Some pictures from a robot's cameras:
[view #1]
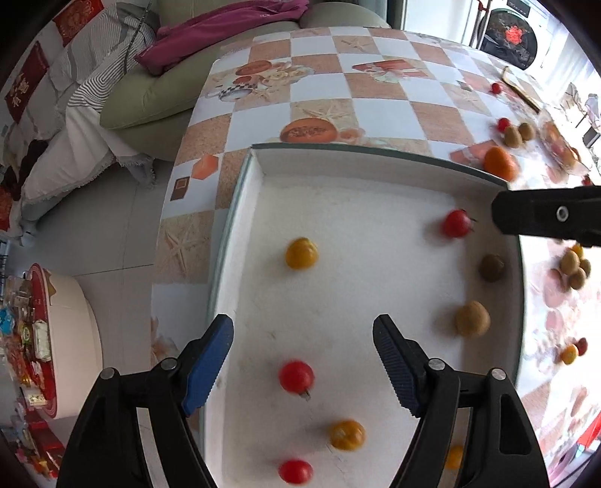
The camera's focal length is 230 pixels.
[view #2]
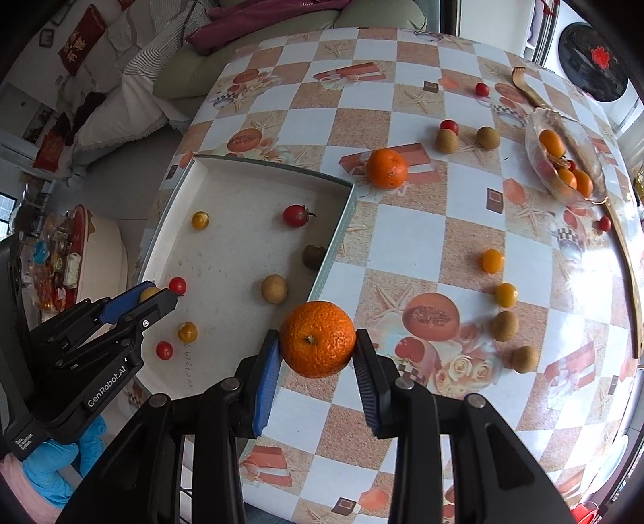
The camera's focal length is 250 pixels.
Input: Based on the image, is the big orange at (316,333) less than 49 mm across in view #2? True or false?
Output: True.
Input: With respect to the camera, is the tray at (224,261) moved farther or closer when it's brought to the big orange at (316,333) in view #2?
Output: Closer.
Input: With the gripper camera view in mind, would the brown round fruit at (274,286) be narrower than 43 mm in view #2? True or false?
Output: True.
